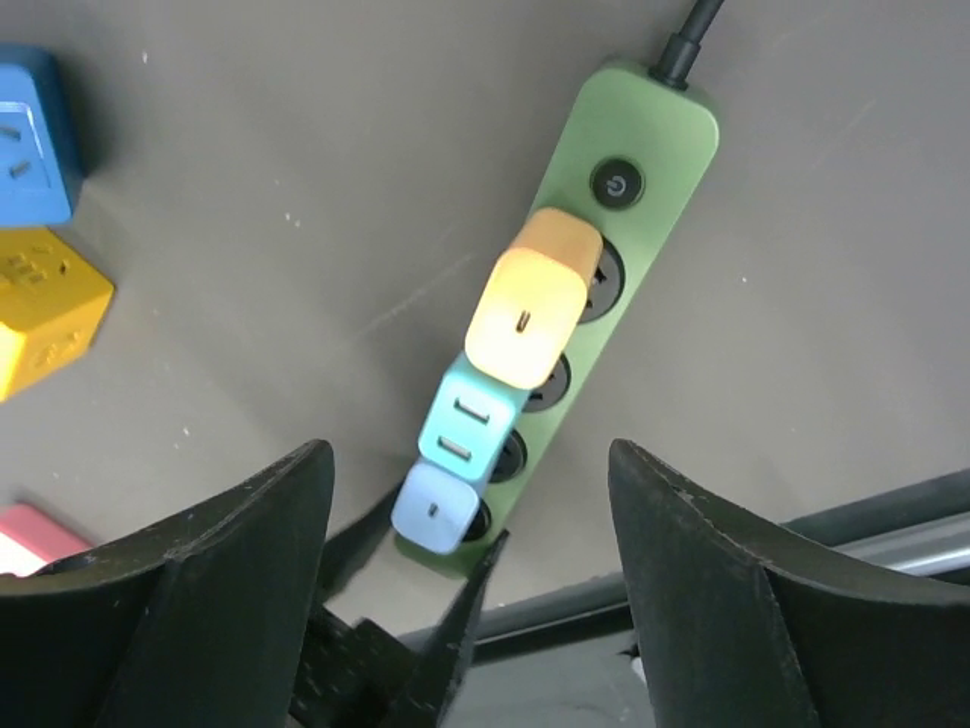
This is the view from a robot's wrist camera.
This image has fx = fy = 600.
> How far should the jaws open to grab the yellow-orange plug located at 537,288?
2.8 cm
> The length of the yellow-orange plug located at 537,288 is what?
5.6 cm
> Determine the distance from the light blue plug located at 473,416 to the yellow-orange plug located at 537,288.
5.0 cm
